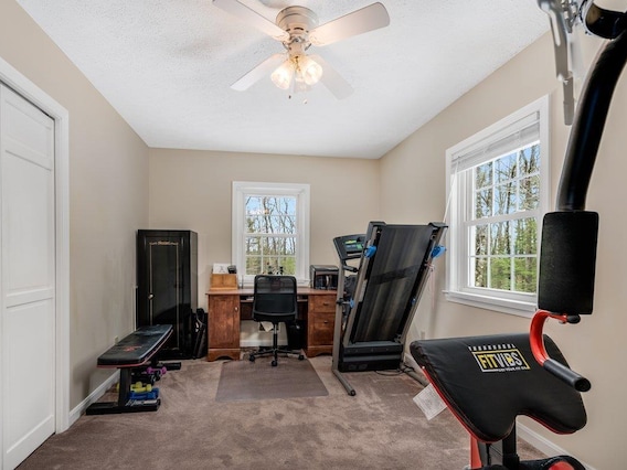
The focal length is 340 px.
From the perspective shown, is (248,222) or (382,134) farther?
(248,222)

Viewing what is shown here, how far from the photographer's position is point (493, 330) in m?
2.59

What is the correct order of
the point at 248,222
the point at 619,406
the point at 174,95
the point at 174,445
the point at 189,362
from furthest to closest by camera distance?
the point at 248,222, the point at 189,362, the point at 174,95, the point at 174,445, the point at 619,406

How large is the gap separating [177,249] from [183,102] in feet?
5.47

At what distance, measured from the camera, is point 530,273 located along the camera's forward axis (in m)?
2.45

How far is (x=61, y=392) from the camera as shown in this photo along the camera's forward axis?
7.53 feet

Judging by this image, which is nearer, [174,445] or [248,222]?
[174,445]

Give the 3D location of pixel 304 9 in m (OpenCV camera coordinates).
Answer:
(-0.05, -1.24, 1.86)

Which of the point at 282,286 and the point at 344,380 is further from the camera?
the point at 282,286

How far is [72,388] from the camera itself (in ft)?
8.01

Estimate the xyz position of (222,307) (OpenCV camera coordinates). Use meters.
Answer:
(-1.07, 0.84, 3.91)

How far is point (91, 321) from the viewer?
2738 mm

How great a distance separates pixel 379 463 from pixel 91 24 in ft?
10.5

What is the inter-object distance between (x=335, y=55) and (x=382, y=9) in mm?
838

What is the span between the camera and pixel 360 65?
254 centimetres

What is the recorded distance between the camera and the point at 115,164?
323cm

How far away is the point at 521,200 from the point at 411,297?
4.11 feet

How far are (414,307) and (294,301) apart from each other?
1353 mm

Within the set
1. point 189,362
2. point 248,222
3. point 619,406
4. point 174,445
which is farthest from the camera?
point 248,222

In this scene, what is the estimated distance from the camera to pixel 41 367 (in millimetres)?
2141

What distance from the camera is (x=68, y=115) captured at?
7.83ft

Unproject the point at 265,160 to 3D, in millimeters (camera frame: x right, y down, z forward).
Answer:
(-674, -1035, 4688)

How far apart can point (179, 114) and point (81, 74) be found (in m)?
0.91
